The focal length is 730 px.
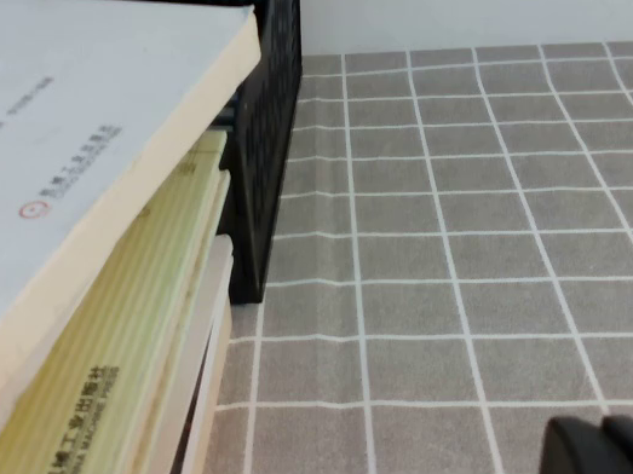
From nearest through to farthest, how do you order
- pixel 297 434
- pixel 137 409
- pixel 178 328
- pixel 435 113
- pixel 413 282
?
pixel 137 409 → pixel 178 328 → pixel 297 434 → pixel 413 282 → pixel 435 113

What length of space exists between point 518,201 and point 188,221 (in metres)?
0.25

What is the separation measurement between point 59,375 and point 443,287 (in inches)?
8.95

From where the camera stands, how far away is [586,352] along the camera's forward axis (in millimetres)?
340

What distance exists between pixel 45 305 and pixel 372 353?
19.1 cm

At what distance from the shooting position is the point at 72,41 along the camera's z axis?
0.27 metres

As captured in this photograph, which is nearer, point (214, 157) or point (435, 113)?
point (214, 157)

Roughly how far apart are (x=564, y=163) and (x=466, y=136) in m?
0.07

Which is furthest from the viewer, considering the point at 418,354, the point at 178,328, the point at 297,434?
the point at 418,354

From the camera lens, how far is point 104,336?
0.20m

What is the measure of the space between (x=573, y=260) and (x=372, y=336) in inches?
4.81

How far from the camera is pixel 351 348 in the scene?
0.34m

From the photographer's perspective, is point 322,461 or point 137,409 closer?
point 137,409

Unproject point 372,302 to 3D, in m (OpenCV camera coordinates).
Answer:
(0.028, 0.033, 0.367)

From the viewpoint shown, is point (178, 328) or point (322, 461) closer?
point (178, 328)

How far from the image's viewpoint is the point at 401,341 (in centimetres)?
34.6

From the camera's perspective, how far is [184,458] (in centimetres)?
25.0

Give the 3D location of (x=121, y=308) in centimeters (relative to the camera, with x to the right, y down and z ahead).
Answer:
(-5.6, 2.1, 21.0)

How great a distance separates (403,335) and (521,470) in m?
0.08

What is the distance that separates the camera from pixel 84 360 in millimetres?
194

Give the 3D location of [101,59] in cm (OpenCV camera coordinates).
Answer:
(-7.4, -6.1, 25.6)

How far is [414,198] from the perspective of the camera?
43.7cm

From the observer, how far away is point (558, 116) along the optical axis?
1.671ft
